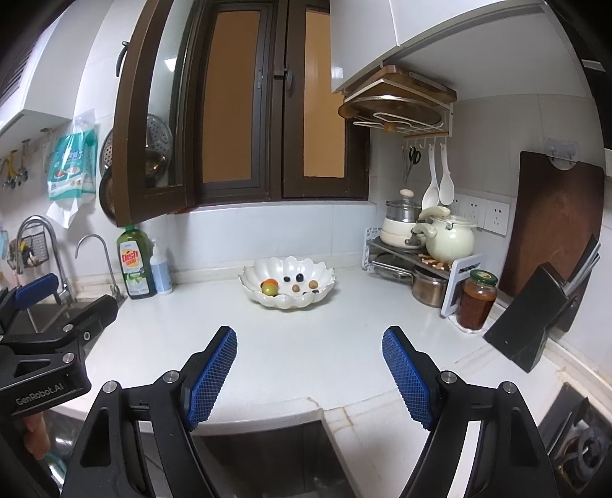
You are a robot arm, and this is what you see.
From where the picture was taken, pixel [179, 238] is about 28.4 in away.
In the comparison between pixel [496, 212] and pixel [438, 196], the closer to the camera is pixel [496, 212].
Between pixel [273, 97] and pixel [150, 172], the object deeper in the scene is pixel [273, 97].
